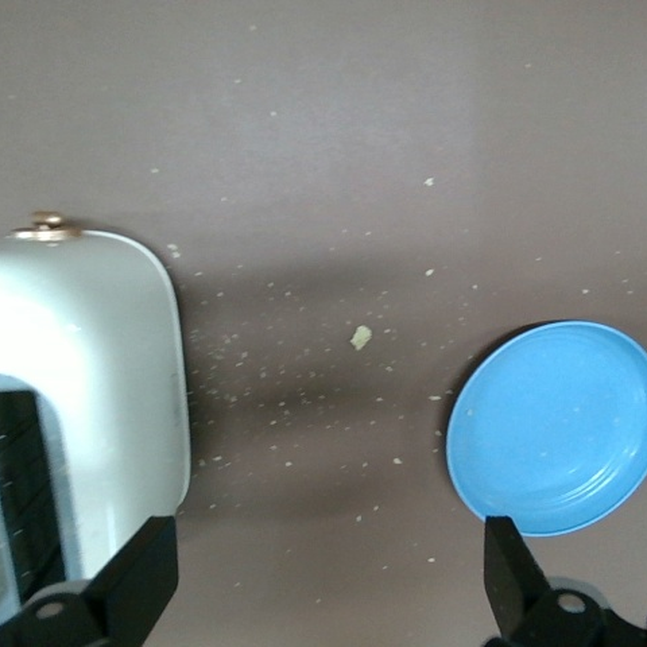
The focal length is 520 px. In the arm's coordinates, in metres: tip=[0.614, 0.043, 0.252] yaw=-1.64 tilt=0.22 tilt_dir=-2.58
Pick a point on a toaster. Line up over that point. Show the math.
Toaster: pixel (59, 394)
Spot straight below the gripper: (308, 323)
Error right in the picture ≈ -0.118 m
Error up in the picture ≈ 0.014 m (measured in the arm's xy plane; from this camera angle, the point appears below the landing spot)
Picture right, in the arm's axes = (cos(yaw), sin(yaw)) = (cos(-1.64), sin(-1.64)) = (-0.069, -0.998)
Picture up, in the arm's axes = (-sin(yaw), cos(yaw)) = (0.998, -0.069)
Move = error right × picture right + error up × picture up = -0.118 × (-0.069, -0.998) + 0.014 × (0.998, -0.069) = (0.022, 0.117) m
Goal = tip + move = (0.614, 0.043) + (0.022, 0.117) = (0.636, 0.160) m
Distance to move = √(0.022² + 0.117²) = 0.119 m
Lined up to begin with (within 0.02 m)? 0.119 ≥ 0.02, so no
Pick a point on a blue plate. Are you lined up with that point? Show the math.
Blue plate: pixel (557, 423)
Spot straight below the gripper: (308, 323)
Error right in the picture ≈ 0.214 m
Error up in the picture ≈ -0.102 m
Picture right, in the arm's axes = (cos(yaw), sin(yaw)) = (cos(-1.64), sin(-1.64)) = (-0.069, -0.998)
Picture up, in the arm's axes = (-sin(yaw), cos(yaw)) = (0.998, -0.069)
Move = error right × picture right + error up × picture up = 0.214 × (-0.069, -0.998) + (-0.102) × (0.998, -0.069) = (-0.117, -0.207) m
Goal = tip + move = (0.614, 0.043) + (-0.117, -0.207) = (0.497, -0.164) m
Distance to move = √((-0.117)² + (-0.207)²) = 0.238 m
Lined up (within 0.02 m)? 0.238 ≥ 0.02, so no
